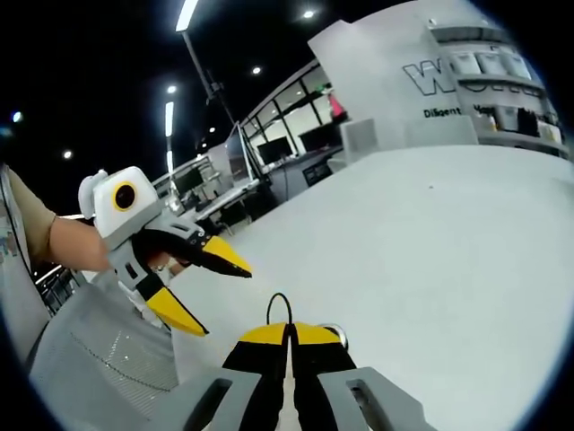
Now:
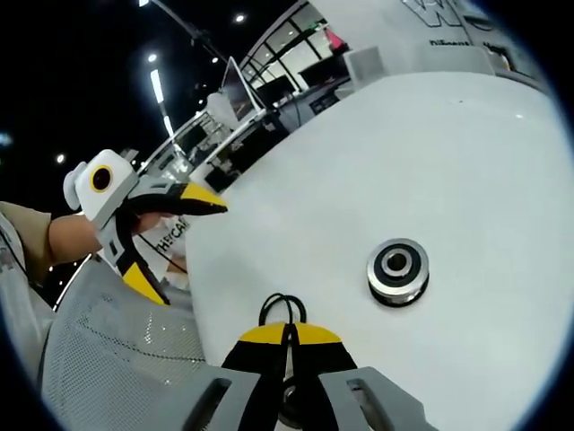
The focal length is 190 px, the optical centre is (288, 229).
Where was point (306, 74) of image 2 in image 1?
[305, 137]
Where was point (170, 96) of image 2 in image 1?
[178, 133]
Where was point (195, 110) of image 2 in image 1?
[198, 153]
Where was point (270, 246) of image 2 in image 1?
[241, 311]
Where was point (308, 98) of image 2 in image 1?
[303, 164]
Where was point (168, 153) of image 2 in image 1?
[164, 187]
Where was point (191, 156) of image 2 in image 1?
[184, 198]
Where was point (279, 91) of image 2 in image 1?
[277, 152]
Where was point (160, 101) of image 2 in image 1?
[167, 135]
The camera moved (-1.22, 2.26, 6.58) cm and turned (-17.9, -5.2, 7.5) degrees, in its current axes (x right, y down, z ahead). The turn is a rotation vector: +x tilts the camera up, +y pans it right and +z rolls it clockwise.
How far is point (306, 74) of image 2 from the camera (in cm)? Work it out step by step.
Match in image 1: (305, 137)
Lens distortion: too large to triangulate
Depth by eye ≈ 218.7 cm
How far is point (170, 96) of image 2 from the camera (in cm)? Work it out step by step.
Match in image 1: (178, 133)
Lens distortion: too large to triangulate
Depth by eye ≈ 241.0 cm
